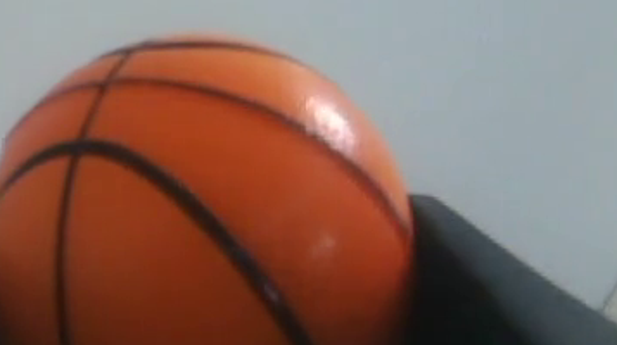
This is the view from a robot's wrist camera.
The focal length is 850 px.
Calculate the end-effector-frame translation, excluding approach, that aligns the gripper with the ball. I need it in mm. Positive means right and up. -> [-2, 15]
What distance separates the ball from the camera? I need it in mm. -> 105
